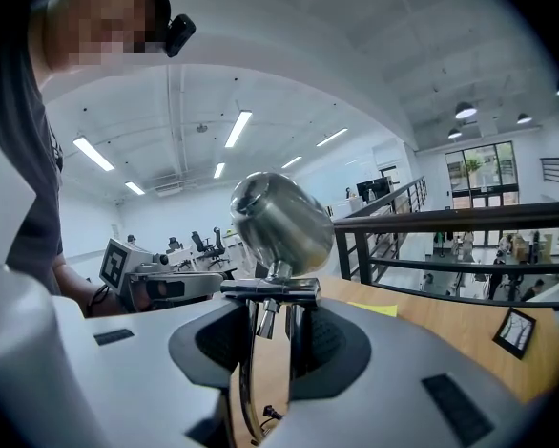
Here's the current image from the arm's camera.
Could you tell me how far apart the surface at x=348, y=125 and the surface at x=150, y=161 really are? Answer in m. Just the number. 6.52
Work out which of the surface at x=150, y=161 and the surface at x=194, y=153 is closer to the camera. surface at x=150, y=161
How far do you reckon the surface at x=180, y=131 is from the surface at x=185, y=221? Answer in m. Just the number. 3.65
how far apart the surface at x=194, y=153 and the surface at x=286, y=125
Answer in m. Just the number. 3.15
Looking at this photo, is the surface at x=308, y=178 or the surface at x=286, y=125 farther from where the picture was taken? surface at x=308, y=178
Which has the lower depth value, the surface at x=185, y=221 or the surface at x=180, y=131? surface at x=180, y=131
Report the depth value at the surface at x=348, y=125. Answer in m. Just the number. 4.27
